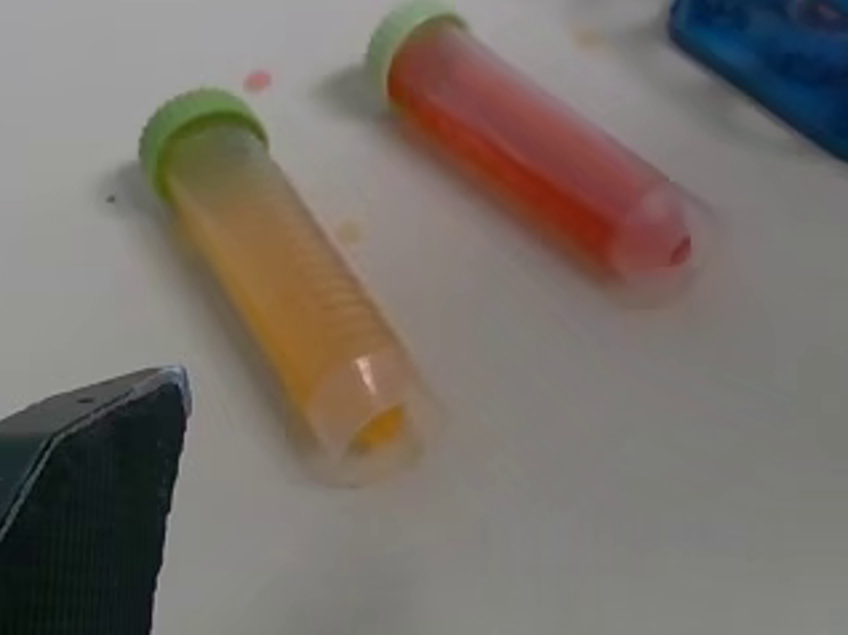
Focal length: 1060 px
Judging by the image, how wide do you think the red test tube seen at 558,169 is?
1.1 in
I'm curious how wide the yellow tube seen at 334,350 is.
1.0 in
